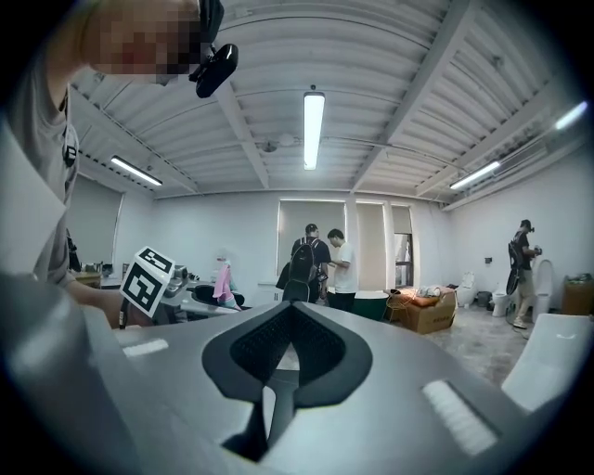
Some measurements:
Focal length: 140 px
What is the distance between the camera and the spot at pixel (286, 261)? around 9.8ft
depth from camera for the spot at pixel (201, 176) around 8.7ft
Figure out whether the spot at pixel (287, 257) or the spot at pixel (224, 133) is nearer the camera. the spot at pixel (224, 133)
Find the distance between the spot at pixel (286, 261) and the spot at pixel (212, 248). around 5.8ft
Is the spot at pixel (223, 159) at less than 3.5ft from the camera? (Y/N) N
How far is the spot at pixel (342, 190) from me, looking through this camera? around 9.5ft
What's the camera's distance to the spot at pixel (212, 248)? around 9.7ft
